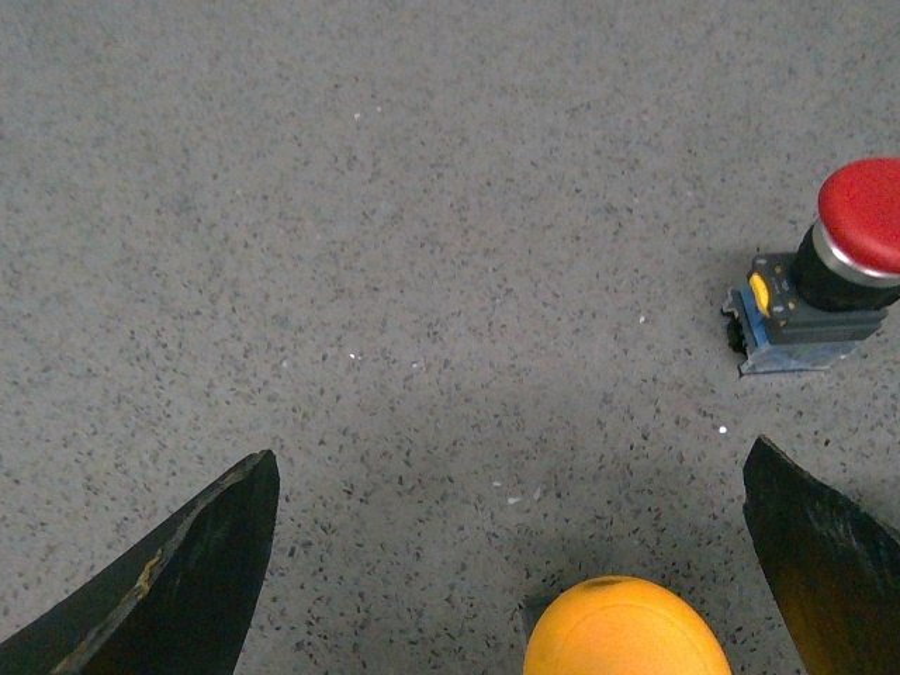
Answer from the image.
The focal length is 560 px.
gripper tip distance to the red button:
119 mm
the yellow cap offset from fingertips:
24 mm right, then 27 mm down, then 15 mm back
